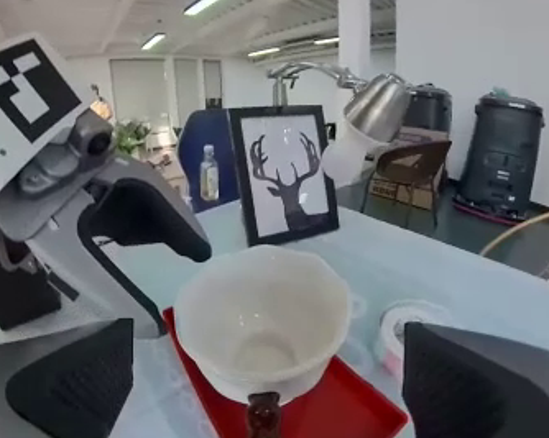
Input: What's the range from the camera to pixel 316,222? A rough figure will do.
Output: 38cm
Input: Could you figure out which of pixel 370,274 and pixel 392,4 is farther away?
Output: Pixel 392,4
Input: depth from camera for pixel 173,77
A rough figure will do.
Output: 453cm
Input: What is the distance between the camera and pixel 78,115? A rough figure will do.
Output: 11cm
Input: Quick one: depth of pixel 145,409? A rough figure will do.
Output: 15cm
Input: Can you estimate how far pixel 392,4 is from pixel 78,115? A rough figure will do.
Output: 413cm
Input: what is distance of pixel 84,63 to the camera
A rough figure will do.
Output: 383cm
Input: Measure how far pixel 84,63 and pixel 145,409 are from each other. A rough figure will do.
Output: 632cm
